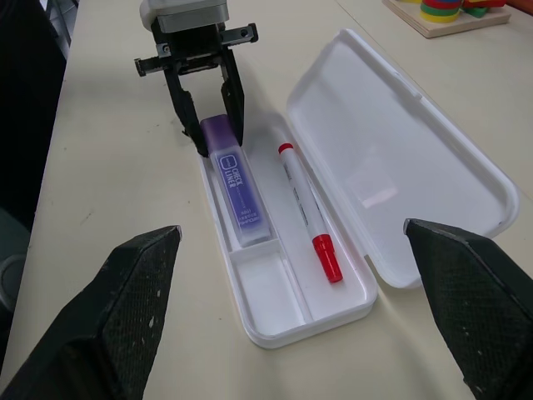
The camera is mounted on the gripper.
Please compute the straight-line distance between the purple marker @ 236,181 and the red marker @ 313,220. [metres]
0.066
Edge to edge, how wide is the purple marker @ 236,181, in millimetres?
25
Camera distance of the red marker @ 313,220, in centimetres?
24.2
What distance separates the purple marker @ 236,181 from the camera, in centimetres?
25.4
